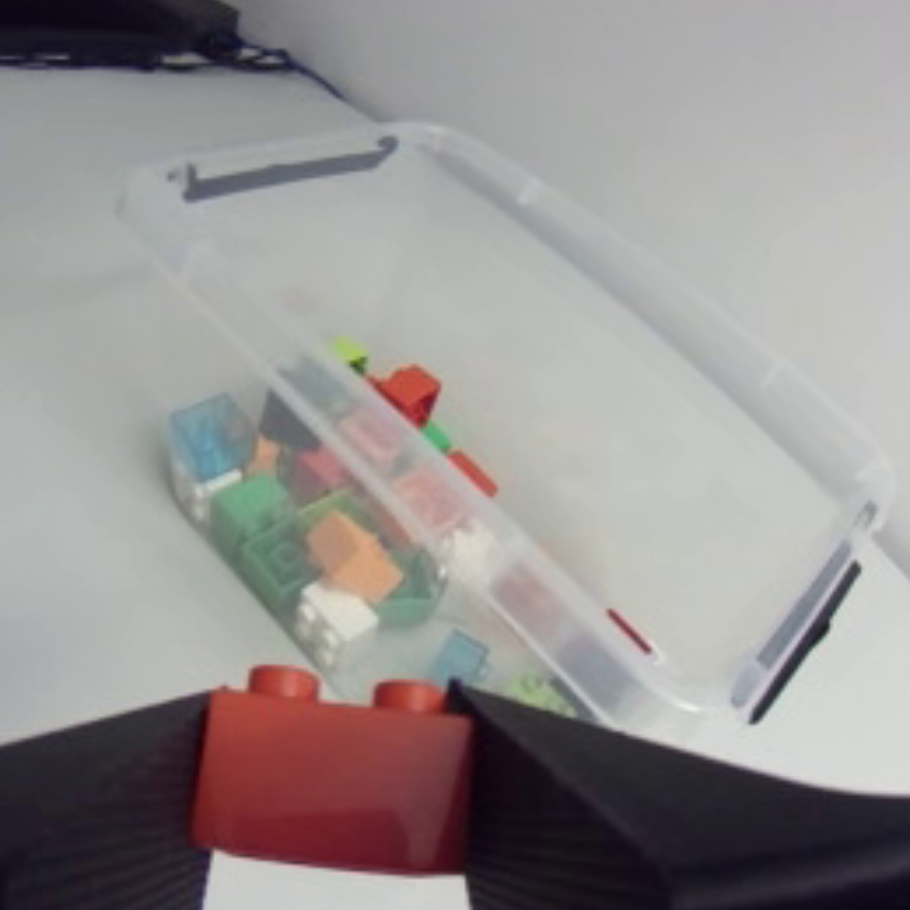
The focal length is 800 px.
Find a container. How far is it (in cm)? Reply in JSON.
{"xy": [474, 344], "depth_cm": 39.7}
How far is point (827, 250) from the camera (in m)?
0.489
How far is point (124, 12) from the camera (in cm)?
16.3
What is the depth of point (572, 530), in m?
0.388
